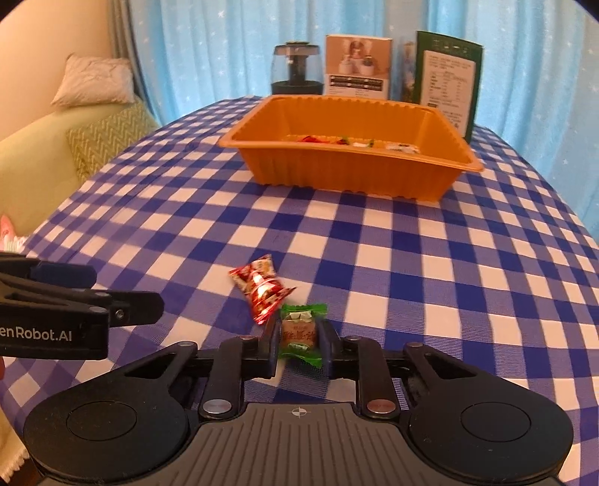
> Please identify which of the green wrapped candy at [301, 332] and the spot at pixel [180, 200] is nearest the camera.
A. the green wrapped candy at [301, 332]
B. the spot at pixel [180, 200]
A
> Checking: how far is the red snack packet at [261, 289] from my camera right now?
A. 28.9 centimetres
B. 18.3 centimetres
B
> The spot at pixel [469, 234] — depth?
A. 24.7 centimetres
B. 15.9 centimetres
A
